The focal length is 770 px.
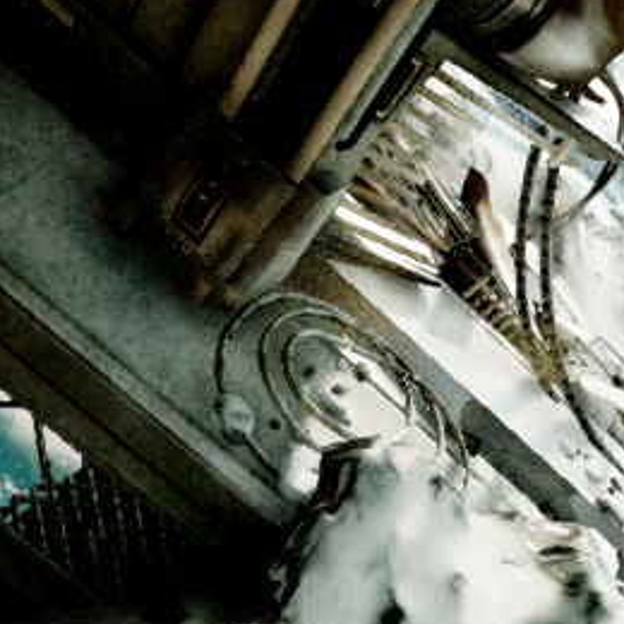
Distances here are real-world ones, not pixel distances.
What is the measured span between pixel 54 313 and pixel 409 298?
152 centimetres

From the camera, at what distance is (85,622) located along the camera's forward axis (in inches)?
70.2

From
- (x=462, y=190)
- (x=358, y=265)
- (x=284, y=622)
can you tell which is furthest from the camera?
(x=462, y=190)

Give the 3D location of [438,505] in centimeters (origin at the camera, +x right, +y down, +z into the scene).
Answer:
(35, 53, 203)

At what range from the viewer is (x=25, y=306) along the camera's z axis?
2018 mm

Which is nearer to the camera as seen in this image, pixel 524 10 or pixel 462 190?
pixel 524 10

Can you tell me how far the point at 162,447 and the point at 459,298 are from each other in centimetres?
185

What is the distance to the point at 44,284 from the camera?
211cm

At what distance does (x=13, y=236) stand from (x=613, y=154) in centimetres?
202

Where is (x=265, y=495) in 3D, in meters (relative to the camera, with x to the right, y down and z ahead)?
(-0.12, 0.48, 1.96)

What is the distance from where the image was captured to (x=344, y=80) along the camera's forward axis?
2.21 metres

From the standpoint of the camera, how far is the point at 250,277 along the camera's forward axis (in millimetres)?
2393

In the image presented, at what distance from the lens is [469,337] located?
10.6ft

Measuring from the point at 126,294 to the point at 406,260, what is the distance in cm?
130

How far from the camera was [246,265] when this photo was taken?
7.84 ft

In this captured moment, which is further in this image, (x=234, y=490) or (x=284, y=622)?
(x=234, y=490)

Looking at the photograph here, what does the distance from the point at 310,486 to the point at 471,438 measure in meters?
0.82

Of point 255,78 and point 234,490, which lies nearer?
point 234,490

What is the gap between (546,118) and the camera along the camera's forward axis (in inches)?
108

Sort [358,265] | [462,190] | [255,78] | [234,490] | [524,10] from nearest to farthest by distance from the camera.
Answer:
[234,490]
[255,78]
[524,10]
[358,265]
[462,190]

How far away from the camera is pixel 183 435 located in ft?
6.46

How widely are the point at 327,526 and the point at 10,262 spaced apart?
1.03 m

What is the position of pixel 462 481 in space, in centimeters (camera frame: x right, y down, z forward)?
(50, 56, 247)
